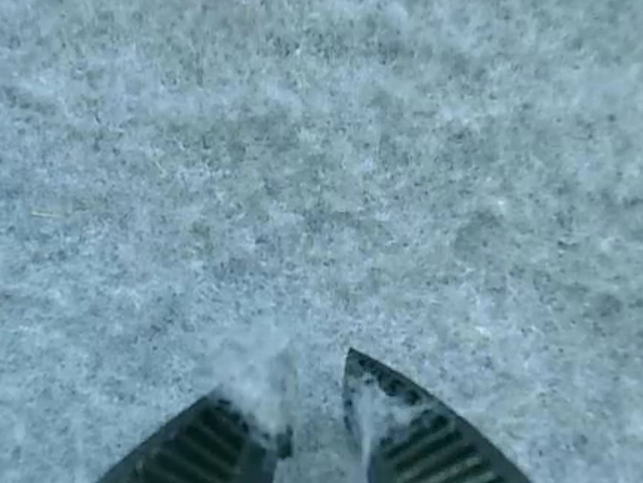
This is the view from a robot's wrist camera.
| the point at [286, 175] z-depth | 137 mm. |
| distance from the point at [627, 289] to the point at [64, 100] | 120 mm. |
| extra depth of the point at [628, 286] over the point at [411, 480] | 35 mm. |
| camera depth of the point at [618, 292] | 130 mm. |
| the point at [64, 100] observed depth | 142 mm. |
